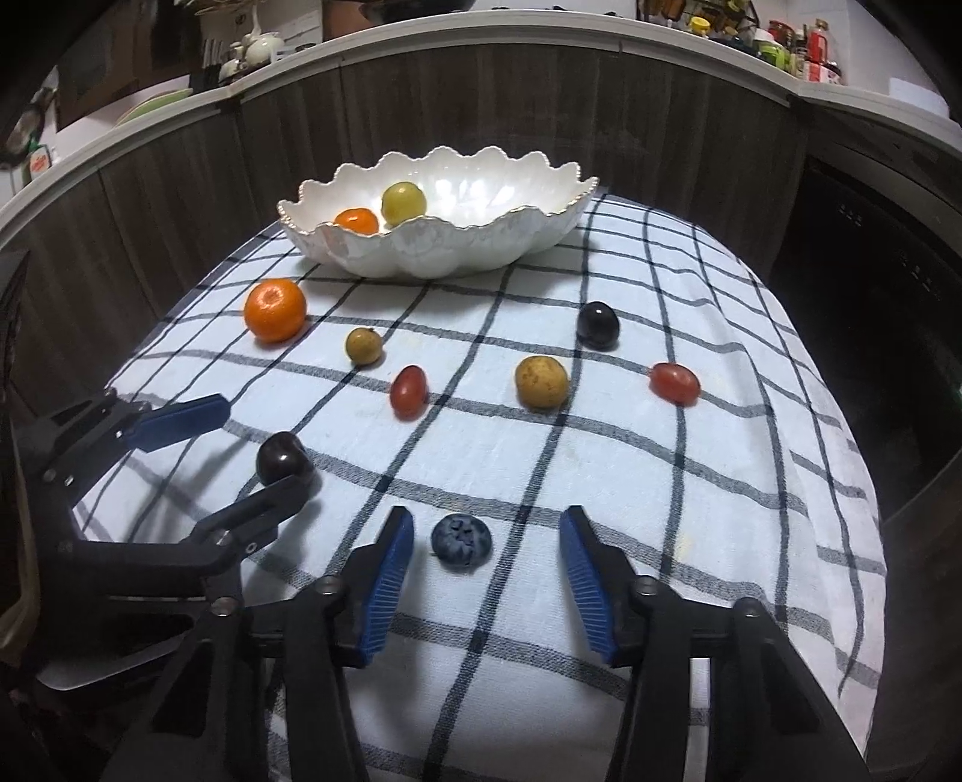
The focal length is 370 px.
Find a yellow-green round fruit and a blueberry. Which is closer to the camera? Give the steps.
Yellow-green round fruit: pixel (539, 378), depth ~ 17.0 cm
Blueberry: pixel (459, 539), depth ~ 12.4 cm
Compare the depths: 12.4 < 17.0
Answer: blueberry
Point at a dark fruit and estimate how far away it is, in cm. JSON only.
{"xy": [599, 326], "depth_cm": 20.2}
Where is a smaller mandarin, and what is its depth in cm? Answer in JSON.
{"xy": [362, 221], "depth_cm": 28.6}
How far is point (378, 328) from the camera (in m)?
0.234
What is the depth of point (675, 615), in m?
0.065
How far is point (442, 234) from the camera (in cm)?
20.2
